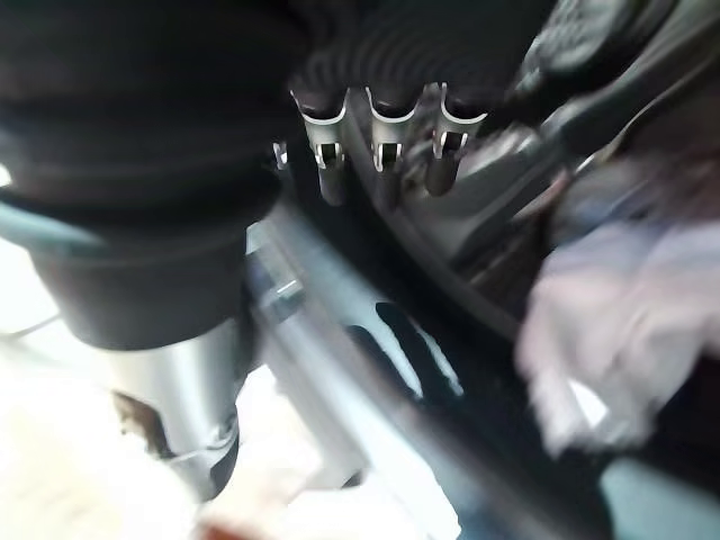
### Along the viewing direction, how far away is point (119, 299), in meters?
Approximately 0.070 m

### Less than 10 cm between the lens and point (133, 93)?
Yes

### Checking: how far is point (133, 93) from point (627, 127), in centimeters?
Approximately 23.2 cm

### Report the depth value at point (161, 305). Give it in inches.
Approximately 2.9 in

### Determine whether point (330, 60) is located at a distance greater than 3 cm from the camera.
Yes

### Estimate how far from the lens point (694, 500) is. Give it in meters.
Approximately 0.137 m

